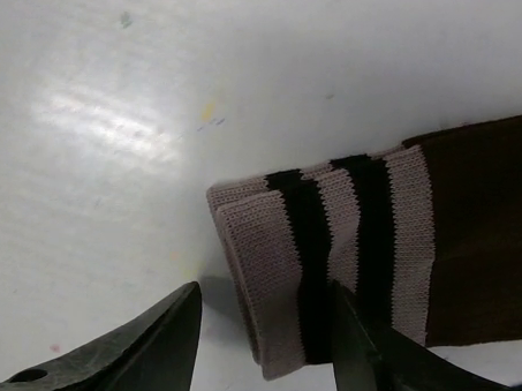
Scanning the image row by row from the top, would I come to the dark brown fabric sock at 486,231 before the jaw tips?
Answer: yes
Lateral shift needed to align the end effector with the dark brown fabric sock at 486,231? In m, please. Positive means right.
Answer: 0.070
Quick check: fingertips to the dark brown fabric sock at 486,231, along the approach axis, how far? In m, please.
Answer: 0.011
